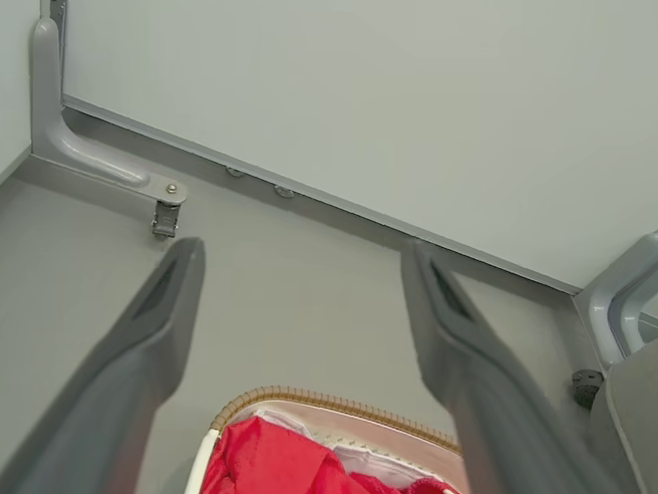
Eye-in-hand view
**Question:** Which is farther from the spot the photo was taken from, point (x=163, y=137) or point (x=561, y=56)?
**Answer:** point (x=163, y=137)

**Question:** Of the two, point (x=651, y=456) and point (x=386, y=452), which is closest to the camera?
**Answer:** point (x=386, y=452)

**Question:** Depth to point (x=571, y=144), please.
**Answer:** 0.716 m

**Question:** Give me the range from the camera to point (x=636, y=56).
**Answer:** 0.627 m

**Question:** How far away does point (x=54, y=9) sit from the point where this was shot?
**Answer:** 0.603 m

